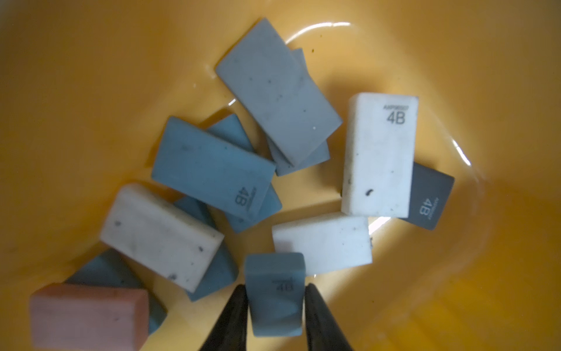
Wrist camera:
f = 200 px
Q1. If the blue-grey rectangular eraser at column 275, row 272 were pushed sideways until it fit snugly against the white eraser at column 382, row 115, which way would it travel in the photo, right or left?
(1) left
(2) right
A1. 2

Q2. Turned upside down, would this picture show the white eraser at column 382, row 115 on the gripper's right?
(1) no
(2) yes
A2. 1

